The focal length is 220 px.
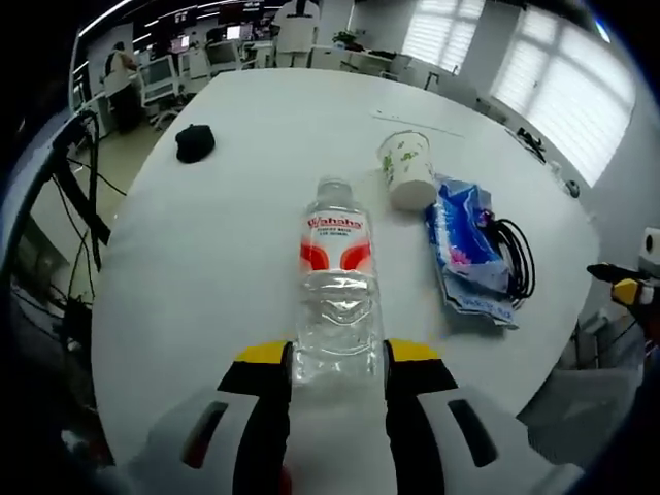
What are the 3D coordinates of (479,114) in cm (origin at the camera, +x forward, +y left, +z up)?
(93.3, -85.3, 78.7)

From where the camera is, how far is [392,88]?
0.688m

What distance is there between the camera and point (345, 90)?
529mm

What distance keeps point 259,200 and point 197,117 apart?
12.72 inches

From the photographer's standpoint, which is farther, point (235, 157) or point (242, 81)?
point (242, 81)

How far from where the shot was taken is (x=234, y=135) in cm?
29.2

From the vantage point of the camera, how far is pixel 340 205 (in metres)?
0.158

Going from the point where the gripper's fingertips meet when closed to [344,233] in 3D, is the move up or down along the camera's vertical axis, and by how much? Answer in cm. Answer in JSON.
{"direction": "up", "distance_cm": 5.8}

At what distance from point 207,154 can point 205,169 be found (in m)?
0.039

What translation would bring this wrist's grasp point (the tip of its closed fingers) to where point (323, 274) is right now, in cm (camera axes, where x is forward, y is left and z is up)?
(0.4, 0.6, 3.3)

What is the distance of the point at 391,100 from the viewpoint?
21.53 inches

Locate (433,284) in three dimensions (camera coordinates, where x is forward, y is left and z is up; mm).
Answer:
(200, -95, -38)

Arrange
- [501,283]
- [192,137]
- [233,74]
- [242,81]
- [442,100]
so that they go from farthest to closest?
[442,100]
[233,74]
[242,81]
[192,137]
[501,283]

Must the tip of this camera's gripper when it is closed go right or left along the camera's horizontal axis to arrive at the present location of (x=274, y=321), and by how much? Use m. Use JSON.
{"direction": "left", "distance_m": 0.046}

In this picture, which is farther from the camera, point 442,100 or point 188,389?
point 442,100

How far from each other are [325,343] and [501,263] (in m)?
0.178

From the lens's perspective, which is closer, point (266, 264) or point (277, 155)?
point (266, 264)

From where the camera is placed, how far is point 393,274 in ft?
0.648

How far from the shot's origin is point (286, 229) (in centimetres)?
20.5

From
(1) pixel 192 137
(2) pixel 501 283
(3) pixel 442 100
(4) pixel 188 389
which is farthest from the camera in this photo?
(3) pixel 442 100

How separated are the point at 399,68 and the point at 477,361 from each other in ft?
11.595

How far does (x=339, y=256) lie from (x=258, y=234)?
0.328ft

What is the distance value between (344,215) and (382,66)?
143.56 inches

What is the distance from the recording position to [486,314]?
6.20 inches

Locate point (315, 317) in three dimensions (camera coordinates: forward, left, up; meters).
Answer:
(0.118, 0.013, -0.040)

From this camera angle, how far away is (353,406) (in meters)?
0.128

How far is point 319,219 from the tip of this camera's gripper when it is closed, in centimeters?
7.4
